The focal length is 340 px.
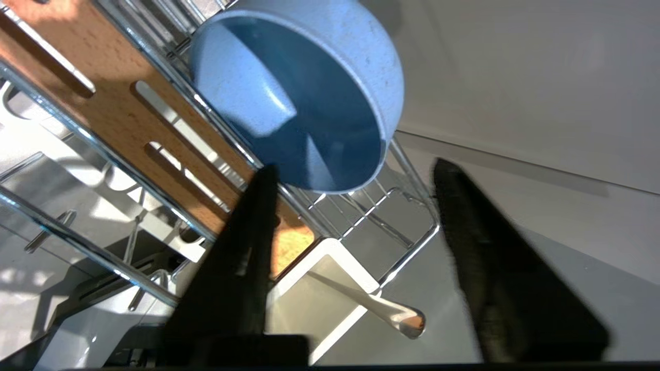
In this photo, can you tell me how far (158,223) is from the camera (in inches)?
10.07

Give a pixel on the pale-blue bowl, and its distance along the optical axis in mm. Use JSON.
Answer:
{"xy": [309, 98], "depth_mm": 223}

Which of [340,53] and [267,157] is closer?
[340,53]

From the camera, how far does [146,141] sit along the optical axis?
0.170 metres

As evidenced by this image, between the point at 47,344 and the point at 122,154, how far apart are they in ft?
1.762

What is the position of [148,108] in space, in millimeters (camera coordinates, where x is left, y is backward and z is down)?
(90, -166, -39)

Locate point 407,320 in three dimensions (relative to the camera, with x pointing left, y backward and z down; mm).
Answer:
(-54, -232, 93)

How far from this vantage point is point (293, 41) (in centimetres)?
19.6

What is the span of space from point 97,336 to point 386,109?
60.5 cm

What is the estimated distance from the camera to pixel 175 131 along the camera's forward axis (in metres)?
0.174

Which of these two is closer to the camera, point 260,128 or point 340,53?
point 340,53

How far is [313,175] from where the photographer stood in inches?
8.51

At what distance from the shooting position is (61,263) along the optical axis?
689 mm

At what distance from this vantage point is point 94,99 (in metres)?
0.156

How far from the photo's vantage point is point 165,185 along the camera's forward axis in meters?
0.180

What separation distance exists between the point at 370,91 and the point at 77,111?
13.7 cm

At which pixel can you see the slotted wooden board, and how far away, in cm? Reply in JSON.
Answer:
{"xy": [129, 118], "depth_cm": 16.4}

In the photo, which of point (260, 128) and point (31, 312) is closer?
point (260, 128)
